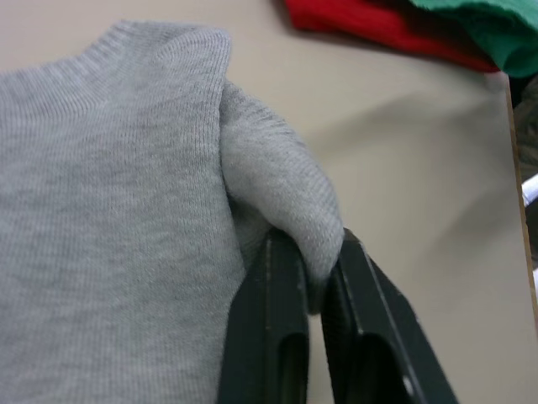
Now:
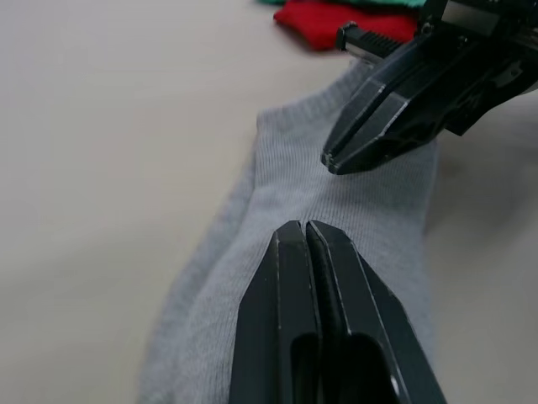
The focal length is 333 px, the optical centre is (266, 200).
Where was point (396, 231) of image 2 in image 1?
hidden
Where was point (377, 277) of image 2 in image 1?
on the gripper
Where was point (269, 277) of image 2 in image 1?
on the gripper
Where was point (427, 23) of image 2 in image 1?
moved
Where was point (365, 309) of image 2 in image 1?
on the gripper
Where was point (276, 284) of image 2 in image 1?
on the gripper
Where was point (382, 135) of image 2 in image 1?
moved
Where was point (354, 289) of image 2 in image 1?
on the gripper
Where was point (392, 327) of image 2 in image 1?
on the gripper
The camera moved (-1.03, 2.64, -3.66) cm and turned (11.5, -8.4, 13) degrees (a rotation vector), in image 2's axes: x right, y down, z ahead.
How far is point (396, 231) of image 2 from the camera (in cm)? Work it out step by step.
In image 1: hidden, so can't triangulate
Depth ≈ 12.0 cm
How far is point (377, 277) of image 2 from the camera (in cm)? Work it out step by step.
In image 1: it moves with the camera, so can't triangulate
Depth ≈ 6.9 cm
